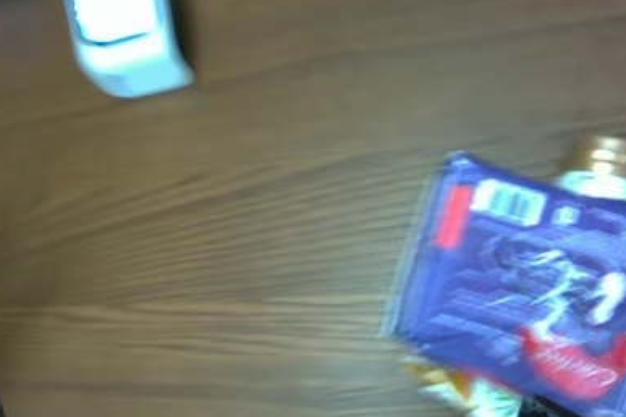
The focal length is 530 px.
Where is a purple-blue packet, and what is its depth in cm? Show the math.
Pixel: (532, 304)
Endpoints: (508, 386), (562, 191)
Size in the image = √((562 - 508)² + (386 - 191)²) = 202 px
Real size ≈ 11.3 cm
Depth = focal length · real size / size in the image = 530 · 11.3 / 202 = 29.6 cm
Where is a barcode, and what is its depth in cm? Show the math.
Pixel: (508, 201)
Endpoints: (476, 192), (543, 212)
Size in the image = √((543 - 476)² + (212 - 192)²) = 70 px
Real size ≈ 3.7 cm
Depth = focal length · real size / size in the image = 530 · 3.7 / 70 = 28.0 cm
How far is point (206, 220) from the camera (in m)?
0.492
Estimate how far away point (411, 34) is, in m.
0.458
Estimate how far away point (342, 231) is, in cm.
44.6
